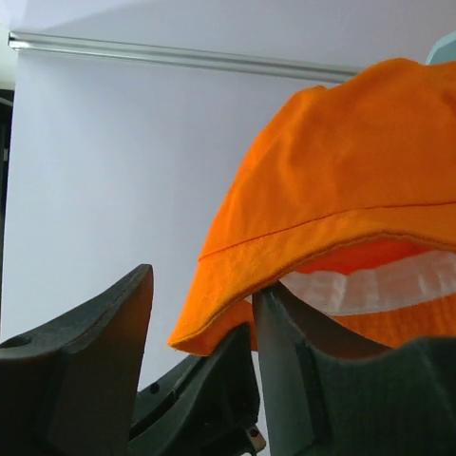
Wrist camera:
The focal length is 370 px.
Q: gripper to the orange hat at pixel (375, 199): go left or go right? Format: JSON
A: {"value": "right"}
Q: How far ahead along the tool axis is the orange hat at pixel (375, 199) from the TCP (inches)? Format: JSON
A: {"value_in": 0.9}
